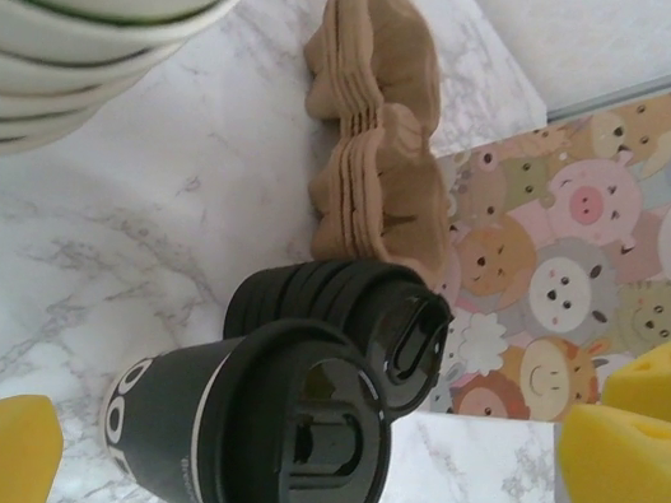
camera to the takeout coffee at 283,456 distance pls
Tell me briefly.
The takeout coffee at 283,456 appears at a camera distance of 146 millimeters.
camera to pixel 651,147 distance pls
Tell me briefly.
Pixel 651,147 appears at a camera distance of 328 millimeters.
camera to pixel 301,484 distance pls
Tell me briefly.
Pixel 301,484 appears at a camera distance of 157 millimeters.
camera to pixel 91,372 distance pls
Tell me briefly.
Pixel 91,372 appears at a camera distance of 228 millimeters.
camera to pixel 368,185 distance pls
Tell me briefly.
Pixel 368,185 appears at a camera distance of 305 millimeters.
